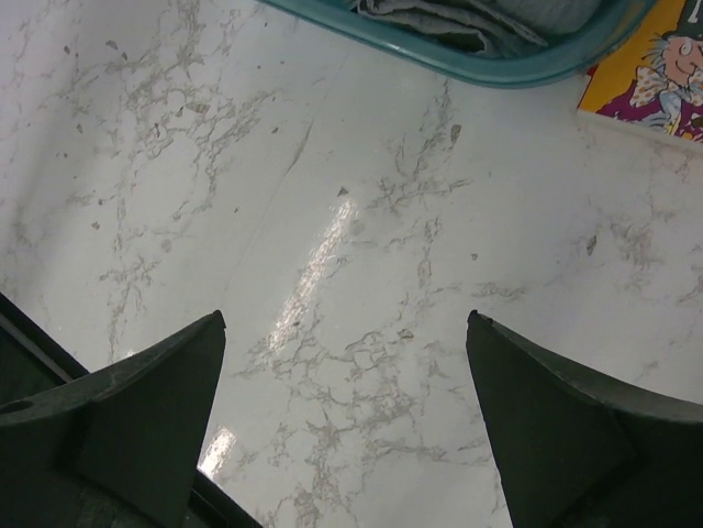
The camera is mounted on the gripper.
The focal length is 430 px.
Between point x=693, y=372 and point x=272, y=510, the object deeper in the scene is point x=272, y=510.
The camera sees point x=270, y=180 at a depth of 380 millimeters.
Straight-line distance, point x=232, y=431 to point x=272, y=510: 80 millimeters.
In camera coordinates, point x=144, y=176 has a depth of 424 millimeters.
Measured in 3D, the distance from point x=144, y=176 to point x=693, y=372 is 484 millimeters.
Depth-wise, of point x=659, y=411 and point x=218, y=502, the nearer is point x=659, y=411.
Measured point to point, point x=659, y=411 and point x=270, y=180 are 349 millimeters apart.
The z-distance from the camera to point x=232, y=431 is 401 millimeters.
